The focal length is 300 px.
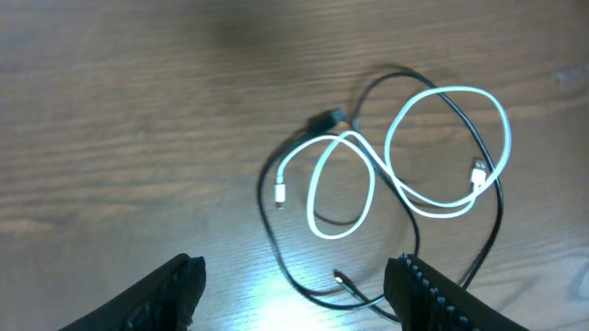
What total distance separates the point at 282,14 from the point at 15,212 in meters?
0.308

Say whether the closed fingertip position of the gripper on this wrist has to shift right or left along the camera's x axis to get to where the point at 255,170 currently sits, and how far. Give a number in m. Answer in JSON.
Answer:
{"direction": "left", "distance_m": 0.040}

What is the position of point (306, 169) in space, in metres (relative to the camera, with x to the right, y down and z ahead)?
(0.009, 0.004, 0.303)

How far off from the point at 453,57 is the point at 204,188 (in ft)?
0.991

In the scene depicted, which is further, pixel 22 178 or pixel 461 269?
pixel 461 269

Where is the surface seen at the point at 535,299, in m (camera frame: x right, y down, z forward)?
(0.277, 0.155, 0.344)

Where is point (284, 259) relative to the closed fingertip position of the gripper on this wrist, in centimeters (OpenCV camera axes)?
(-1.1, 6.0, 20.4)

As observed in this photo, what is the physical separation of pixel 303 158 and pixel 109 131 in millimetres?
183

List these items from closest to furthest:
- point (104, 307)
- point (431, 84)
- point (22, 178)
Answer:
point (104, 307)
point (22, 178)
point (431, 84)

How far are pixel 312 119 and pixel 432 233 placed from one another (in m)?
0.180

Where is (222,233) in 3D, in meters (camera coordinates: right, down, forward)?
(-0.072, 0.066, 0.290)

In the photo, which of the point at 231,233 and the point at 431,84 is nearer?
the point at 231,233

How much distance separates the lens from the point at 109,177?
0.902ft

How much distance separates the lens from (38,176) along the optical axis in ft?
0.871

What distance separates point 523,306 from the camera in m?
0.341

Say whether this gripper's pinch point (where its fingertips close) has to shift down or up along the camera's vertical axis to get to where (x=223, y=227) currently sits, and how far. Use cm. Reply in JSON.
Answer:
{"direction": "down", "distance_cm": 2.6}

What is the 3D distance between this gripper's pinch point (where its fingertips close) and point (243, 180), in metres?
0.206

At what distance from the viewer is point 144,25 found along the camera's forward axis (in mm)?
281

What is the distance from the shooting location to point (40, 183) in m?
0.266

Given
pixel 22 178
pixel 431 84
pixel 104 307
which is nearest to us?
pixel 104 307

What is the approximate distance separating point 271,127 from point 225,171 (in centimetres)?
6.3

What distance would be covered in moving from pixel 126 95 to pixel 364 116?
9.20 inches

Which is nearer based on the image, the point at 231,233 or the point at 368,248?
the point at 231,233

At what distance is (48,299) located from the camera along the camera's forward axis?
0.873ft

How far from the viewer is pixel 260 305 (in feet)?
0.969

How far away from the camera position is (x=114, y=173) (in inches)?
10.85

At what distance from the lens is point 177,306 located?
0.271 feet
